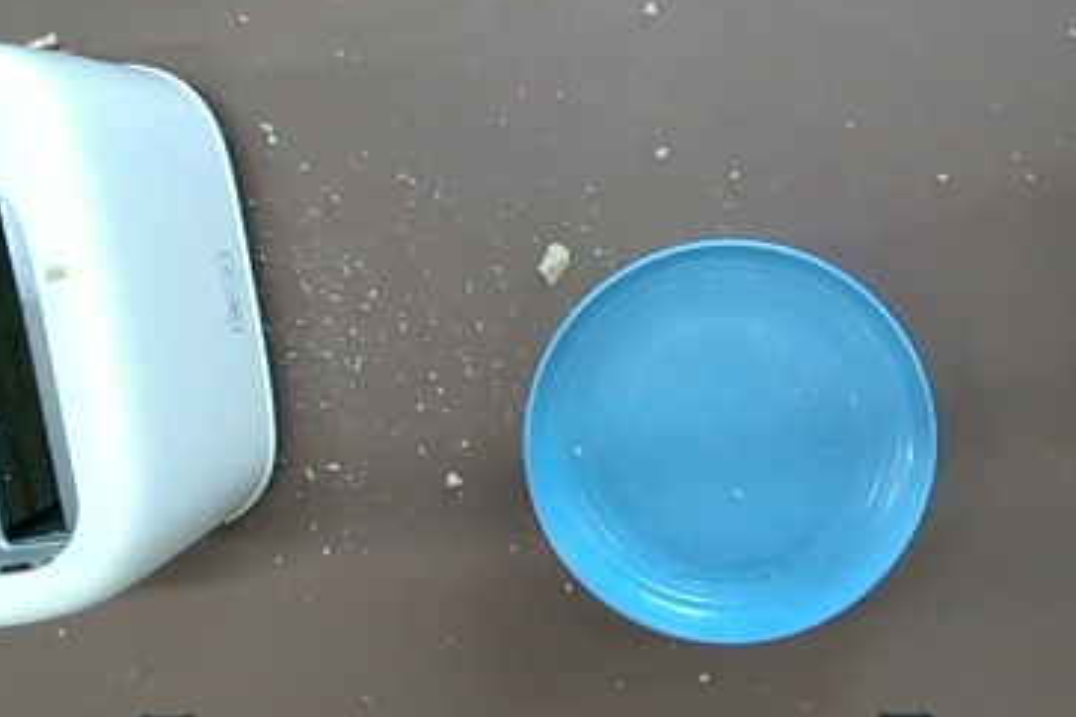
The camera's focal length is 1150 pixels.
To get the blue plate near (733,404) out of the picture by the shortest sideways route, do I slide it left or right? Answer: right
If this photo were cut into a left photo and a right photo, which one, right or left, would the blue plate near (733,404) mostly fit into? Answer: right
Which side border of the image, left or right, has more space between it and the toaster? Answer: right
